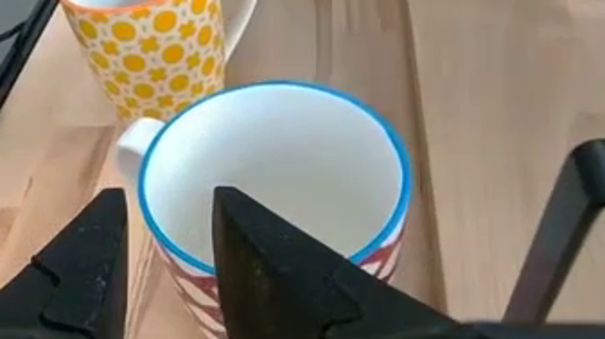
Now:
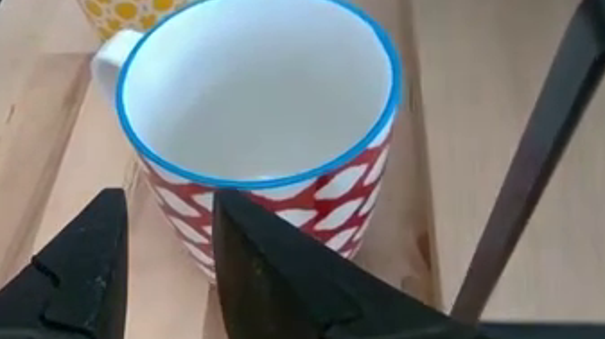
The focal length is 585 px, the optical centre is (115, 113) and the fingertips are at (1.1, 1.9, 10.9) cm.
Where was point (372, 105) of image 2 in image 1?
[384, 204]
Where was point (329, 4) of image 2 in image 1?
[342, 102]
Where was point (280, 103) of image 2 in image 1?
[295, 191]
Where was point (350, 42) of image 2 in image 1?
[363, 141]
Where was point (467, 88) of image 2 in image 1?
[478, 180]
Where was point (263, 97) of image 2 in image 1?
[278, 185]
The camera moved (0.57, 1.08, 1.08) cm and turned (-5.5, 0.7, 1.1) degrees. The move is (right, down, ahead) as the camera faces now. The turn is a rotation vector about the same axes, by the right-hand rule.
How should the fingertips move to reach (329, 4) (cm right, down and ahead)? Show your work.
Match in image 1: (342, 102)
Lens distortion: small
With the camera's turn undone = (342, 102) rotated by (5.5, -0.7, -1.1) degrees = (335, 41)
Disparity in y = 41 - 4 = 37 px
Pixels from centre = 41 - 113 = -72 px
Depth = (focal length × move down - pixels from centre × move ahead) / disparity = (585 × 1.08 - (-72) × 1.08) / 37 = (631.8 - (-77.76)) / 37 = 709.56 / 37 = 19.2 cm
Right of the camera = (x - centre x) × depth / focal length = (329 - 115) × 19.2 / 585 = 7.0 cm
Down from the camera = (y - centre y) × depth / focal length = (4 - 113) × 19.2 / 585 = -3.6 cm
Offset = (right, down, depth) - fingertips = (7.0, -3.6, 19.2) - (1.1, 1.9, 10.9) = (5.9, -5.5, 8.3) cm
Would the fingertips close on that exact spot? no
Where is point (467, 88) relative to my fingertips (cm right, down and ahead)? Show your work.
Match in image 1: (478, 180)
Lens distortion: small
With the camera's turn undone = (478, 180) rotated by (5.5, -0.7, -1.1) degrees = (467, 116)
Disparity in y = 116 - 88 = 28 px
Pixels from centre = 116 - 113 = 3 px
Depth = (focal length × move down - pixels from centre × move ahead) / disparity = (585 × 1.08 - 3 × 1.08) / 28 = (631.8 - 3.24) / 28 = 628.56 / 28 = 22.4 cm
Right of the camera ≈ 13.6 cm
Down from the camera ≈ -0.9 cm
Offset = (right, down, depth) - fingertips = (13.6, -0.9, 22.4) - (1.1, 1.9, 10.9) = (12.5, -2.8, 11.5) cm
Would the fingertips close on that exact spot? no
